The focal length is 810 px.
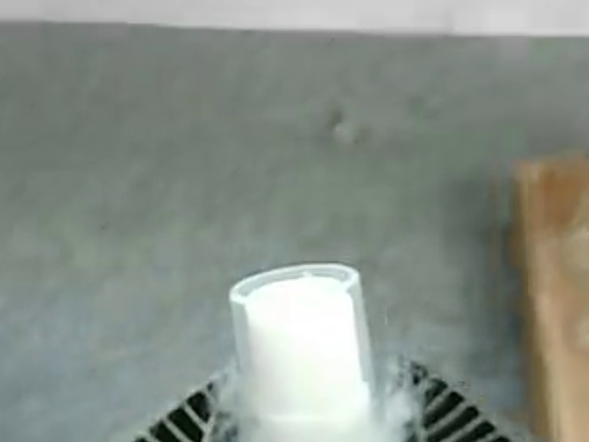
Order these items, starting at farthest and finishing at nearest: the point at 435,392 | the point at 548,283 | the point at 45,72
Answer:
the point at 45,72 > the point at 548,283 > the point at 435,392

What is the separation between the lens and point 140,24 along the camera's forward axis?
20.13 inches

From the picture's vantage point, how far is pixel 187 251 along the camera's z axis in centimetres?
39.9

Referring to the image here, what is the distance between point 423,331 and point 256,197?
0.373ft

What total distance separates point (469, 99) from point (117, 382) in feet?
0.808

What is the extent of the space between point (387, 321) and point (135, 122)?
18.8cm

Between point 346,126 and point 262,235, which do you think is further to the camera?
point 346,126

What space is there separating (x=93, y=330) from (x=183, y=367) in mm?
48

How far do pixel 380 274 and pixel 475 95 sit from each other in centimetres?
13.5

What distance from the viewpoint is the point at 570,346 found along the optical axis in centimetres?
35.4

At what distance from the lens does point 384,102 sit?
1.503ft

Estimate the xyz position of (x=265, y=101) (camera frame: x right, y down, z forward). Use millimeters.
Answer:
(-16, -68, 462)

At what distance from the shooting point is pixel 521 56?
1.562 feet

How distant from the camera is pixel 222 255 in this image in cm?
39.7

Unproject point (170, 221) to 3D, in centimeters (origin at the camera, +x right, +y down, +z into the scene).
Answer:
(-6.3, 0.0, 41.2)

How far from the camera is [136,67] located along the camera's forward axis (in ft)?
1.594

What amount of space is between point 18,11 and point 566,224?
1.168 ft

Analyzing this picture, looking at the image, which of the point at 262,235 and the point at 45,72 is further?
the point at 45,72

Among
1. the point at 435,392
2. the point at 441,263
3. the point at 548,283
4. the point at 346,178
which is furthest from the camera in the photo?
the point at 346,178

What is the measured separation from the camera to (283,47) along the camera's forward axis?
49.1cm

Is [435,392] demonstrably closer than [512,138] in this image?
Yes

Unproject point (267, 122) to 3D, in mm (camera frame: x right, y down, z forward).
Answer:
(-15, -54, 452)

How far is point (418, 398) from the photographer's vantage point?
0.115 m
